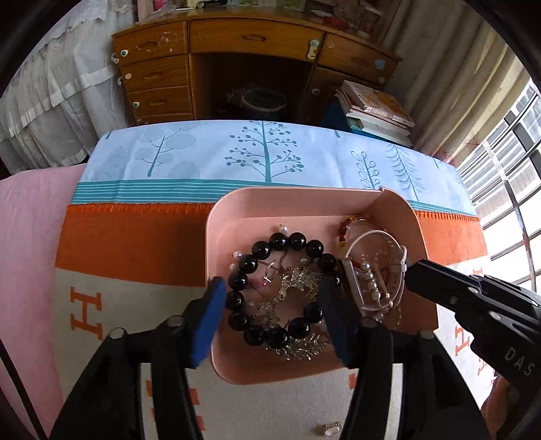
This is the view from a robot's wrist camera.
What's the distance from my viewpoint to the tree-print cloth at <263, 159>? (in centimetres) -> 21 centimetres
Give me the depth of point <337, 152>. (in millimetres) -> 239 millimetres
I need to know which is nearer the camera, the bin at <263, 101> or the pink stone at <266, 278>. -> the pink stone
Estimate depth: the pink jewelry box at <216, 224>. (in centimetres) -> 15 centimetres
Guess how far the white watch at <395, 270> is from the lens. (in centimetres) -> 15 centimetres
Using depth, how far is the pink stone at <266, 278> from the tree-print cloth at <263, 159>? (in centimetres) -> 12 centimetres
